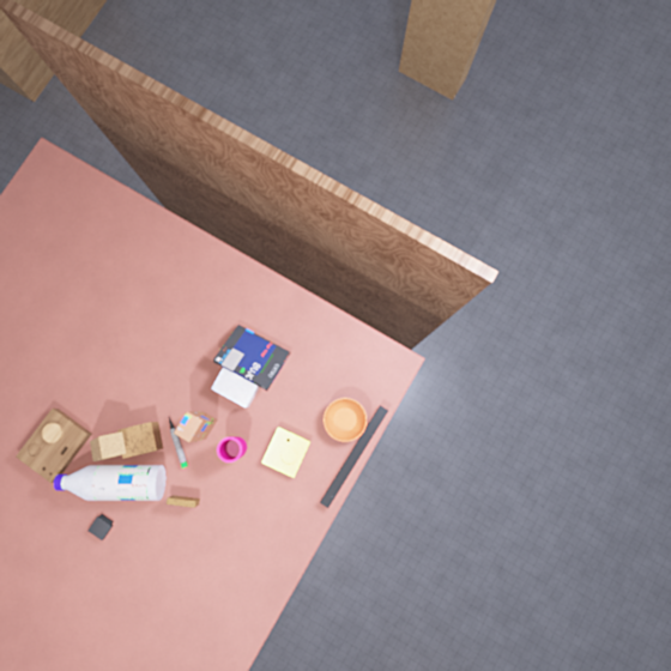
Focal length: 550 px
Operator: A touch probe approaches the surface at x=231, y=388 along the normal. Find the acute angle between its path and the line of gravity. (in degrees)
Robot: 0
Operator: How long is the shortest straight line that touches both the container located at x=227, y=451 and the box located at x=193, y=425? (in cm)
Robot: 3.7
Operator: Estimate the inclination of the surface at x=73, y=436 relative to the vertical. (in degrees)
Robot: 90
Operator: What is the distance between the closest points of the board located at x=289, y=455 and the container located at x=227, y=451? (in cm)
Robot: 3.7
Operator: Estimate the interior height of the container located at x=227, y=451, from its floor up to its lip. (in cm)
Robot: 6.6
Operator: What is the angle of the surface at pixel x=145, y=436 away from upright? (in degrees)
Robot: 90
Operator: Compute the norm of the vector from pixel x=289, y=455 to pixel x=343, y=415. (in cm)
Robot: 13.2
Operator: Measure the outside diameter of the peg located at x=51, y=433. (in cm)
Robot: 3.7
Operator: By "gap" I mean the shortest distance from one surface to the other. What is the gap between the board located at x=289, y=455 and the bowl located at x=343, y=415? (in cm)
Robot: 4.0
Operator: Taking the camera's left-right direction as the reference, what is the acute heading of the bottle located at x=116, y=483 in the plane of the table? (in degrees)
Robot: 0
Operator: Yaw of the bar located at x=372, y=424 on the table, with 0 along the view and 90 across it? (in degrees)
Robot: 32
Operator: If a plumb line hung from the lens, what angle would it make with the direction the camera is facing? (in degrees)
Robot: 8
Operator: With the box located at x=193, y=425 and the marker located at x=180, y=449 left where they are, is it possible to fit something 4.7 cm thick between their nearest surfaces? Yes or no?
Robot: No.
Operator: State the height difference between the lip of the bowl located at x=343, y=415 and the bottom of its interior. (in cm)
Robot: 2.8
